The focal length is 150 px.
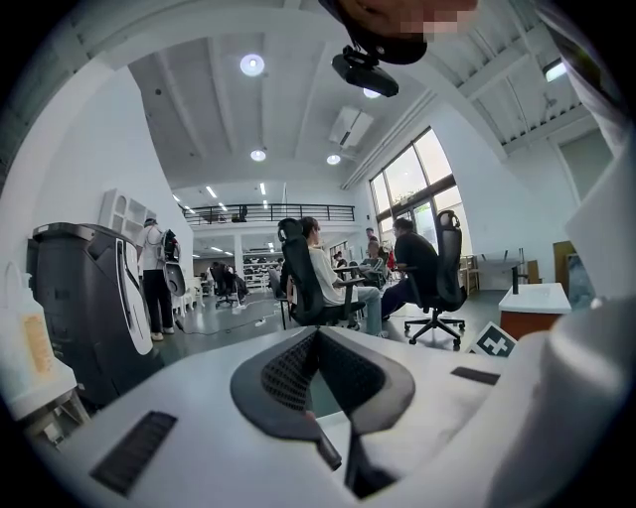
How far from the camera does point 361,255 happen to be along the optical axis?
6448 mm

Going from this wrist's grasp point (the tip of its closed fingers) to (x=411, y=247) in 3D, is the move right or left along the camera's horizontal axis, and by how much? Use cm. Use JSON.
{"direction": "right", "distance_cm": 87.4}

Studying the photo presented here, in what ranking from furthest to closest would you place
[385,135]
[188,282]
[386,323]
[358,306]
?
[385,135]
[188,282]
[386,323]
[358,306]

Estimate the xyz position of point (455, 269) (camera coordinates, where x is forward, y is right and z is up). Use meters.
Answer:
(0.985, 1.167, -0.115)

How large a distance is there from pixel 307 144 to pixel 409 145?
12.327ft

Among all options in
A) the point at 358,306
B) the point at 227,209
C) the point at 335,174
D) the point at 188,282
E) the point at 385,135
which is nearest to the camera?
the point at 358,306

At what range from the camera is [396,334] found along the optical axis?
4.334 ft

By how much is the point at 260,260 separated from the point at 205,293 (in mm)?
2459

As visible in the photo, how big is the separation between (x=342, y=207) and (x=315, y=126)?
3.540m

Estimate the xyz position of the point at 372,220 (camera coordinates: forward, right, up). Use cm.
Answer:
(569.4, 224.8, 139.4)

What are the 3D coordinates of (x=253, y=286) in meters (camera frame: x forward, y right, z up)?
(5.830, -2.526, -1.258)

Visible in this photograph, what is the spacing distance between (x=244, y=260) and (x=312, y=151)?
5295 mm

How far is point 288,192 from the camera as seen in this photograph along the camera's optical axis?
19.824ft

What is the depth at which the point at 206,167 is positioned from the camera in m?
4.783

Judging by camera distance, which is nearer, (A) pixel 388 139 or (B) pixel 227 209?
(A) pixel 388 139

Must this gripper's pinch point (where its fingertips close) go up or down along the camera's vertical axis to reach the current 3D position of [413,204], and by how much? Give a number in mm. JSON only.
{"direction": "up", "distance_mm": 1616}

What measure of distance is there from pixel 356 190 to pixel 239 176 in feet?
16.734

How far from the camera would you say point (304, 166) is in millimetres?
5967

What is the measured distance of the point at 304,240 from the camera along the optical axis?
108.4cm

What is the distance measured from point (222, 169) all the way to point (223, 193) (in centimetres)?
109.1

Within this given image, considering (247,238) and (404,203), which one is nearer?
(404,203)

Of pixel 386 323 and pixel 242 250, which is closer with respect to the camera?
pixel 386 323

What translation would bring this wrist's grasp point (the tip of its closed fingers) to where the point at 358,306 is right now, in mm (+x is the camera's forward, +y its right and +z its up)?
(1041, 334, -355)

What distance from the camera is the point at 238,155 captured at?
16.587 feet

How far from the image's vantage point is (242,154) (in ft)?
16.730

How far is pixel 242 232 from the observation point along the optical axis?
537.3 cm

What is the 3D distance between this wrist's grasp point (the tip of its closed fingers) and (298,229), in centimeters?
104.8
